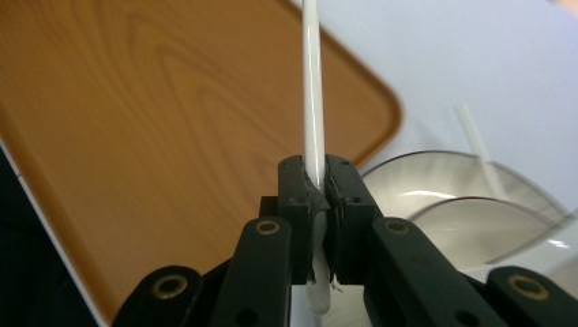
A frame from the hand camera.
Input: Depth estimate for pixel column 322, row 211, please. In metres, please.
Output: 0.088 m
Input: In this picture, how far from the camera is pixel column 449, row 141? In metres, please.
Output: 0.247 m
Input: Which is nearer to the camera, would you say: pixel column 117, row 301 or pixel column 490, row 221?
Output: pixel column 490, row 221
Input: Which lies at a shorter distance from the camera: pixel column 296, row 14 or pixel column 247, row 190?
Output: pixel column 247, row 190
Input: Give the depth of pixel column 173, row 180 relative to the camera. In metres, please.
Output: 0.224 m
